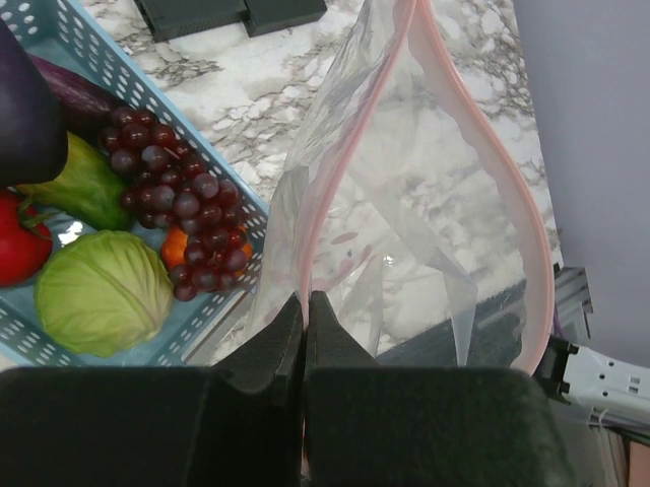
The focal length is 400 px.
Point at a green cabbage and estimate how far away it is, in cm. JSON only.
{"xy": [103, 293], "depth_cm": 29.0}
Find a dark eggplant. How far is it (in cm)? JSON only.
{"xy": [33, 127], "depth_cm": 24.5}
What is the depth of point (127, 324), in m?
0.30
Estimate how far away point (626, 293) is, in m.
0.70
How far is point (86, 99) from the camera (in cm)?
31.5
